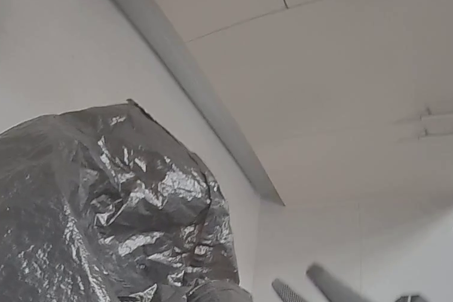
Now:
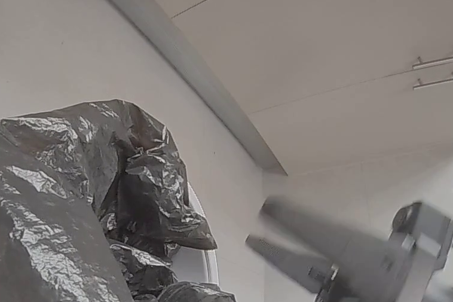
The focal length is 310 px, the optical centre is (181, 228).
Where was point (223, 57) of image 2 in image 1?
[233, 87]
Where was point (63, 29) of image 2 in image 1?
[76, 43]
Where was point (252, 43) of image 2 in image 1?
[263, 77]
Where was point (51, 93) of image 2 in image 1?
[56, 107]
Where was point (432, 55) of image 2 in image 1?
[441, 107]
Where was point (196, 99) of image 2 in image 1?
[202, 123]
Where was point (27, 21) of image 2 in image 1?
[41, 32]
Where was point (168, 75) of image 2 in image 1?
[177, 96]
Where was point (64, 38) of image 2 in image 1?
[76, 52]
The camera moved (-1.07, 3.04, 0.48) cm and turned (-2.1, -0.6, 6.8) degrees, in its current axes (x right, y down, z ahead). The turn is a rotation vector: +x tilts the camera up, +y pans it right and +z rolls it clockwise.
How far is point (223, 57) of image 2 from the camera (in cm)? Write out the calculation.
In image 1: (233, 87)
Lens distortion: too large to triangulate
Depth ≈ 67.3 cm
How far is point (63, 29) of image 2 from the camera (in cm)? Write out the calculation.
In image 1: (76, 43)
Lens distortion: too large to triangulate
Depth ≈ 48.0 cm
